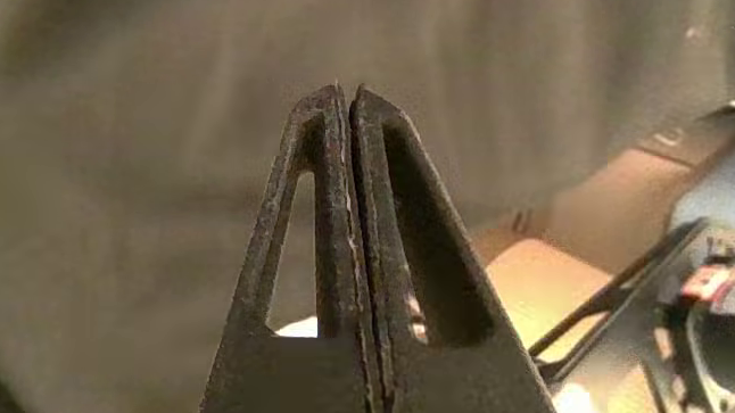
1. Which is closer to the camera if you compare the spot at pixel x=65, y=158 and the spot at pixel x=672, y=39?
the spot at pixel x=65, y=158
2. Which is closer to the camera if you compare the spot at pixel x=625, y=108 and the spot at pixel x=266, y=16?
the spot at pixel x=266, y=16
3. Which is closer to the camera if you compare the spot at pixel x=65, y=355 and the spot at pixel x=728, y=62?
the spot at pixel x=65, y=355
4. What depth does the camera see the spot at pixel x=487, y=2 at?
0.281 meters
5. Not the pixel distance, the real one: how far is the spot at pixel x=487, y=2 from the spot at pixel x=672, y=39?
0.131 meters
